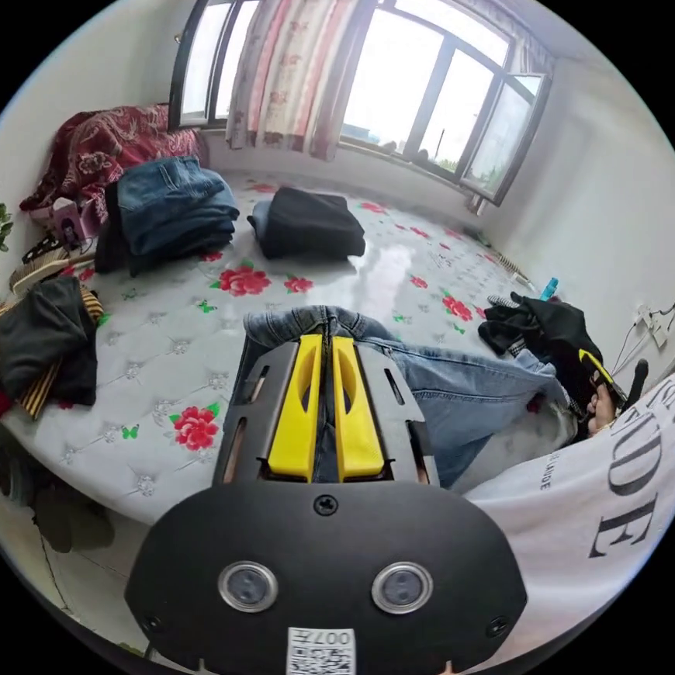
Give the depth of the spot at pixel x=311, y=171 relative to the camera. In cm, please. Just the number. Answer: 156.2
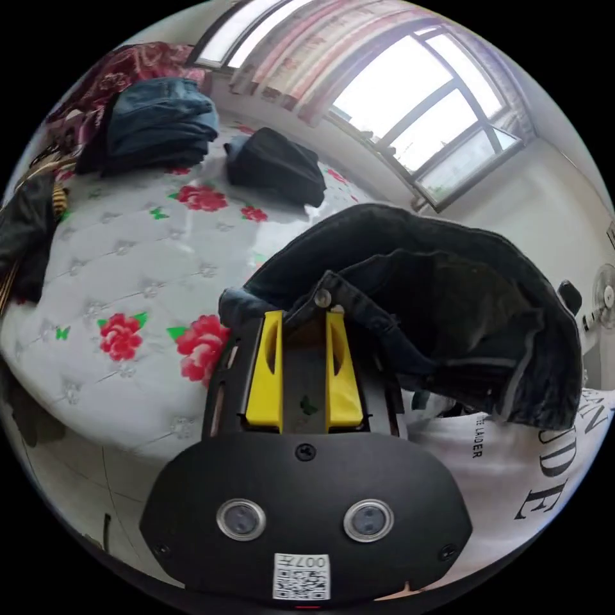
Give the depth of the spot at pixel x=214, y=213 relative to the camera. In cm, please. Just the number. Answer: 44.0
